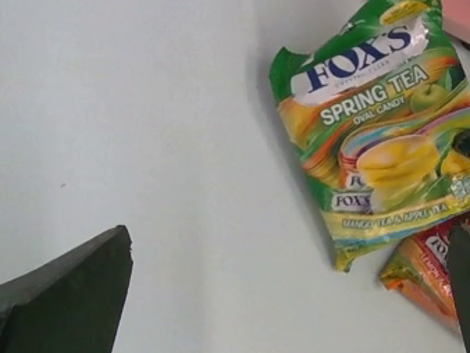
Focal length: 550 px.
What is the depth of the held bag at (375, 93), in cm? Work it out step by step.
Real size ≈ 14.7 cm
Endpoints: (349, 20), (425, 228)
Apparent size = √((425 − 349)² + (228 − 20)²) = 221 px
Distance from the camera = focal length × real size ÷ apparent size = 550 × 14.7 ÷ 221 = 36.6 cm
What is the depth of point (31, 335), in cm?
9.3
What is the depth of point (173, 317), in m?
0.316
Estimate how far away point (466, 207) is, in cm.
35.1
